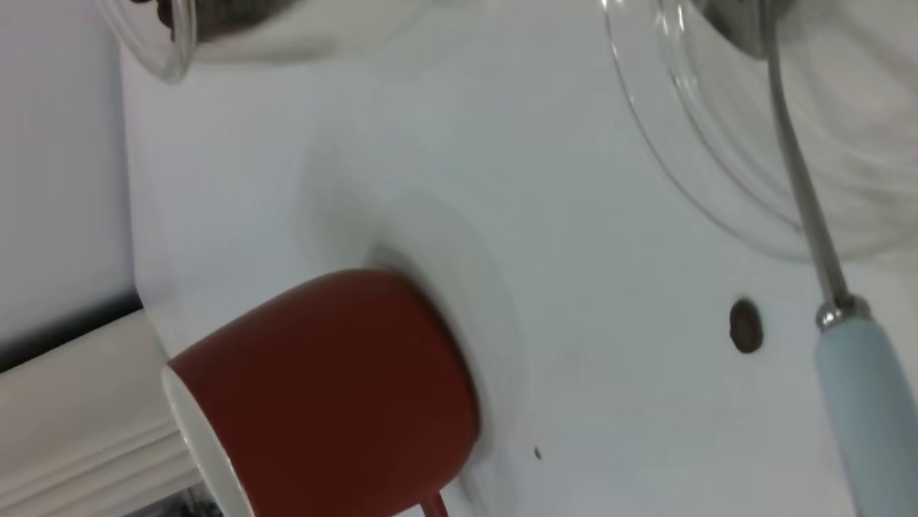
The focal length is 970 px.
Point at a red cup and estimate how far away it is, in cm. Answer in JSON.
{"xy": [346, 413], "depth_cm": 32.2}
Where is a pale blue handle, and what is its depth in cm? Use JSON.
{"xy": [898, 469], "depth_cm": 11.0}
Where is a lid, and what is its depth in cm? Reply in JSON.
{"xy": [670, 164], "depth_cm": 21.0}
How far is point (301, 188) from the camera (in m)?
0.413
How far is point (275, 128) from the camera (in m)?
0.406
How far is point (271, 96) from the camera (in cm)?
39.6
